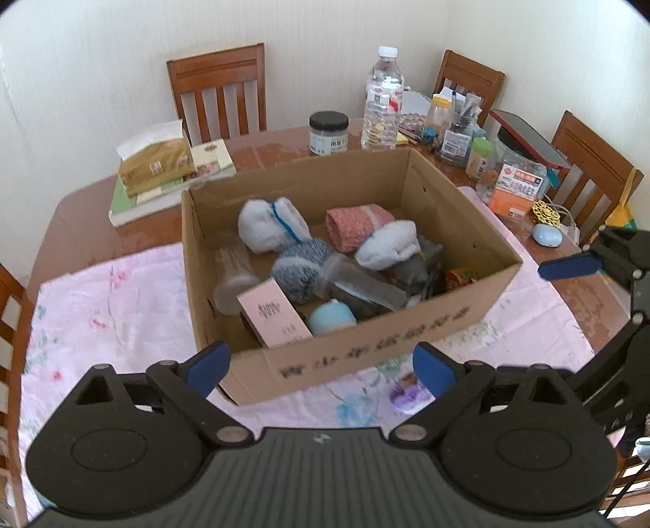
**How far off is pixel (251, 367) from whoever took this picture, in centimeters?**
Looks like 19.9 cm.

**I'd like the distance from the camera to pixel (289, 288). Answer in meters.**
0.314 m.

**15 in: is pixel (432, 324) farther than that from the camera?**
no

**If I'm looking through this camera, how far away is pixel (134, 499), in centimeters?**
I'd estimate 3.4 cm.

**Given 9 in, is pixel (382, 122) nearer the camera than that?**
no

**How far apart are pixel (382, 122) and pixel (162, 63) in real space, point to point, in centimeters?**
Around 97.9 cm.

